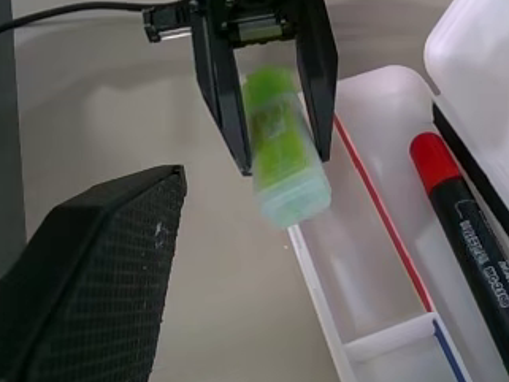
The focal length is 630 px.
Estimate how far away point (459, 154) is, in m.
0.294
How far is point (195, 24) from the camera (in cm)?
24.8
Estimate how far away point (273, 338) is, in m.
0.248
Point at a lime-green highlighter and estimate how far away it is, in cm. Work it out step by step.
Pixel: (290, 183)
Edges: (252, 155), (310, 135)
Span in pixels = sqrt((310 - 252)^2 + (155 - 135)^2) = 61 px
True span ≈ 2.3 cm
Distance = focal length * true span / span in pixels = 630 * 2.3 / 61 = 23.8 cm
